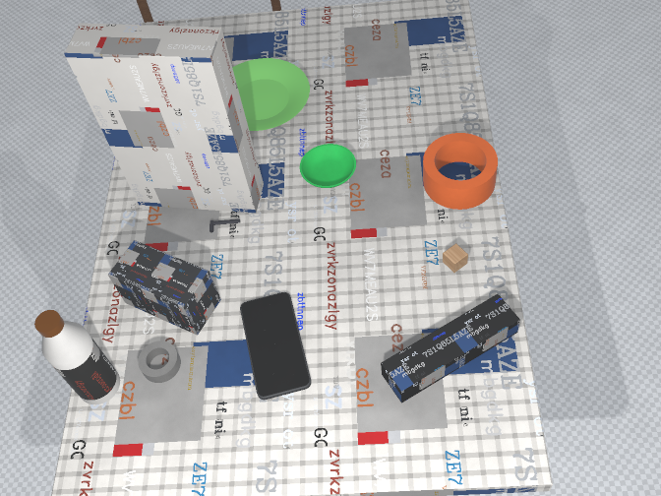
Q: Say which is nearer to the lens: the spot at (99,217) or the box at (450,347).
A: the box at (450,347)
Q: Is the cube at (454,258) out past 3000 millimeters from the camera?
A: no
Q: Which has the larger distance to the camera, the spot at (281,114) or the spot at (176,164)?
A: the spot at (281,114)
